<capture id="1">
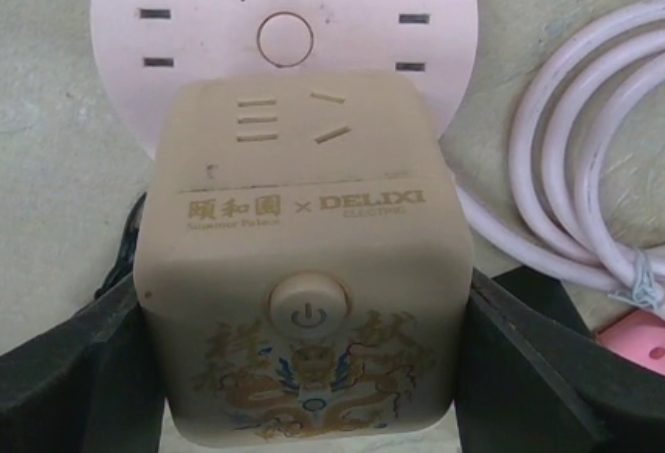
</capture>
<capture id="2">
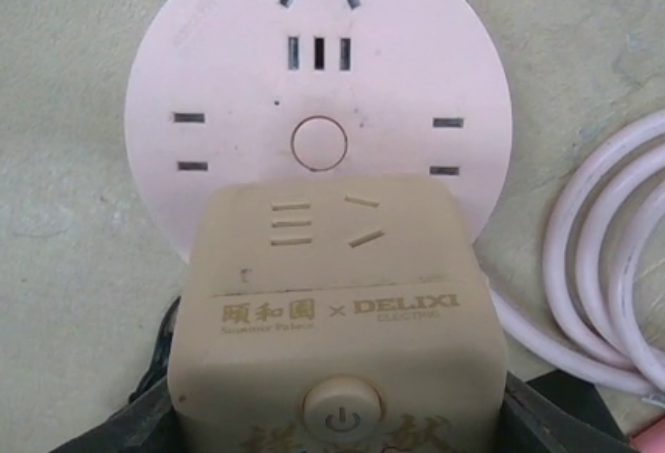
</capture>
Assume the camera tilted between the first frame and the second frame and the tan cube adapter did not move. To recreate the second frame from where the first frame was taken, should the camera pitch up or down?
up
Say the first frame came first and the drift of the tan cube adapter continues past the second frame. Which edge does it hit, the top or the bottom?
the bottom
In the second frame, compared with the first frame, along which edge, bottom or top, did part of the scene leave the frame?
bottom
